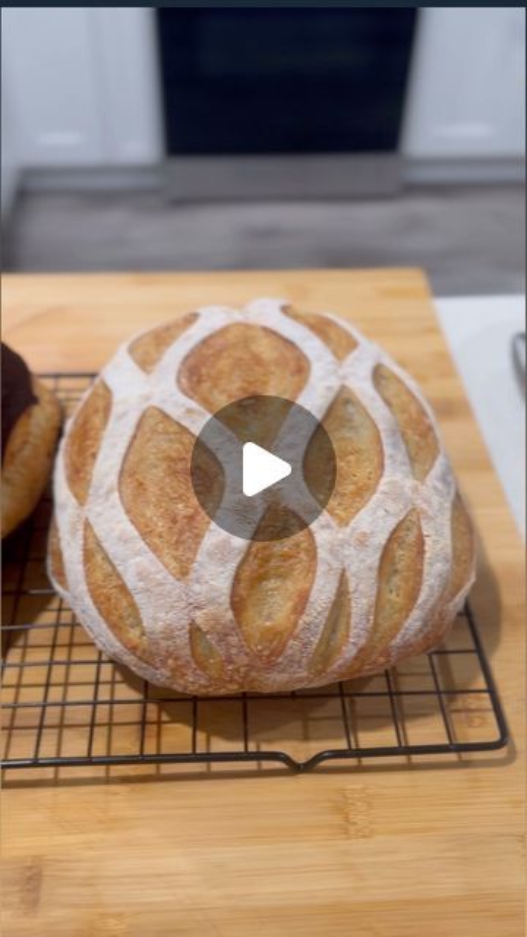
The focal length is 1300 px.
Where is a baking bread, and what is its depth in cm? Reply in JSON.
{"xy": [227, 577], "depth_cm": 66.0}
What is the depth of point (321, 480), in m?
0.696
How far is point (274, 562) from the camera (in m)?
0.672
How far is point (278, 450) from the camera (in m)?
0.700
